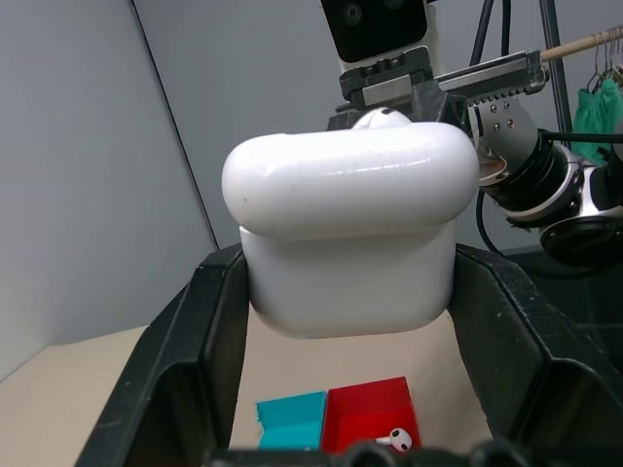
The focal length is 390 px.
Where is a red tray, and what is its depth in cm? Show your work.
Position in the image: (362, 413)
Edge pixels: (325, 418), (414, 412)
Size in pixels = sqrt((414 - 325)^2 + (418 - 412)^2) = 89 px
Physical size: about 7.8 cm
Depth = focal length * physical size / size in pixels = 390 * 7.8 / 89 = 34.2 cm
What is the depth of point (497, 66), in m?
0.143
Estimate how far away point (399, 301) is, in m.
0.089
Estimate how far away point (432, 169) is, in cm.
7.0
